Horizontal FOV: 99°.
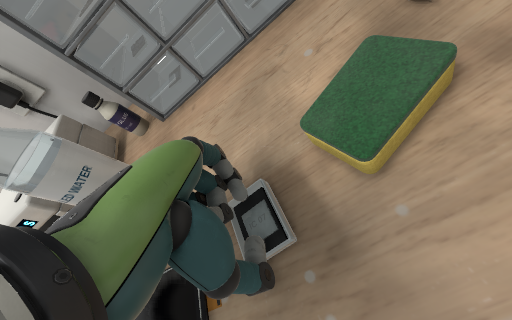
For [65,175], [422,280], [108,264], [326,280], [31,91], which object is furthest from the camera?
[31,91]

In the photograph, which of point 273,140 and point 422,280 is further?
point 273,140

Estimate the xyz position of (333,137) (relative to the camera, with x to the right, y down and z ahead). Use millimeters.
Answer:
(56, -16, 158)

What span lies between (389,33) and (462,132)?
0.118m

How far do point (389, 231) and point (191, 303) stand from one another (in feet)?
0.582

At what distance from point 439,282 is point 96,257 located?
16.4cm

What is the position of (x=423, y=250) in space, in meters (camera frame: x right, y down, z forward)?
(0.100, 0.054, 0.131)

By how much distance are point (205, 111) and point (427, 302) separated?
30.5 centimetres

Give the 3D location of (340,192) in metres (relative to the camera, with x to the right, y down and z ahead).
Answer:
(0.066, 0.025, 0.171)

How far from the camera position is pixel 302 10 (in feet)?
0.972

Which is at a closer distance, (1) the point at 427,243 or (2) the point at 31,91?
(1) the point at 427,243

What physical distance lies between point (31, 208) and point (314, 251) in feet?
1.109

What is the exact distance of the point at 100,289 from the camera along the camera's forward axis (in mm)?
60

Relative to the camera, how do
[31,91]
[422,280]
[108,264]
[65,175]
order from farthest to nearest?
[31,91], [65,175], [422,280], [108,264]

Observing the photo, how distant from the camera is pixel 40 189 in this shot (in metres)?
0.211

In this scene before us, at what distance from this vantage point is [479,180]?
0.130 meters

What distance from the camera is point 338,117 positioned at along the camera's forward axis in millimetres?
162

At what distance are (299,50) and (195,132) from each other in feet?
0.576

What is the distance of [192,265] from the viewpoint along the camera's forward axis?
0.095 meters

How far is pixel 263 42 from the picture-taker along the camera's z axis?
1.037ft

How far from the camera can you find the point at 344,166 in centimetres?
17.8

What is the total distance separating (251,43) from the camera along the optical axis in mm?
333

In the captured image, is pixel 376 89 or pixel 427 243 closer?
pixel 427 243
